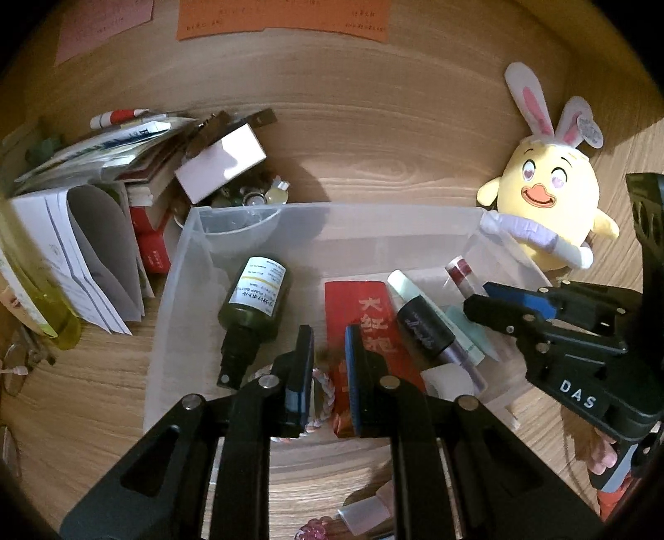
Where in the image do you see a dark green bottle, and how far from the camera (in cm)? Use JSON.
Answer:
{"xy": [253, 299], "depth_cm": 14.9}

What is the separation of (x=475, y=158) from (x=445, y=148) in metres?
0.058

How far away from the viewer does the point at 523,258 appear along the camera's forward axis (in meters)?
0.171

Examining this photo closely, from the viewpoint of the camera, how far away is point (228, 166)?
0.583 feet

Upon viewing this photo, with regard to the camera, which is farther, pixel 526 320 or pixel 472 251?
pixel 472 251

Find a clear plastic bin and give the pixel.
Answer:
[373,216]

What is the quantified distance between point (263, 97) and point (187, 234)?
16.3 centimetres

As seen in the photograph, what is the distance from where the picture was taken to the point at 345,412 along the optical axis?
4.79 inches

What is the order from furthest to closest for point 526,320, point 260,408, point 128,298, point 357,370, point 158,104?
1. point 158,104
2. point 128,298
3. point 526,320
4. point 357,370
5. point 260,408

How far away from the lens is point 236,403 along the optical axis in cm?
6.5

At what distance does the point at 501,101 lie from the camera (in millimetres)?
228

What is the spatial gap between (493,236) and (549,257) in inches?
4.18

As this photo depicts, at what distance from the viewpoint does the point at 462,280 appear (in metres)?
0.156

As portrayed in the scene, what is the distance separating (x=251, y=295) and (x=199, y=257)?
4.7cm

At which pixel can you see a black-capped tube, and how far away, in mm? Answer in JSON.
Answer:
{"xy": [423, 327], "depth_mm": 169}

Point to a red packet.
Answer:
(365, 320)

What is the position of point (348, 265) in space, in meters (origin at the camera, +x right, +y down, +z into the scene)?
(0.015, -0.003, 0.226)

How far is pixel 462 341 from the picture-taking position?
17.2cm

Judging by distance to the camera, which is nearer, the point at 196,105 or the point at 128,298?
the point at 128,298

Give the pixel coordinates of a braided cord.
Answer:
(326, 386)

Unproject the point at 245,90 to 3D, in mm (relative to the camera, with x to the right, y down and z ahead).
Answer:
(-84, -173, 194)

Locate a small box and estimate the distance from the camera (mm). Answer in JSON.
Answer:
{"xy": [219, 160], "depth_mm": 173}

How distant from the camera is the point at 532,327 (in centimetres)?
9.9
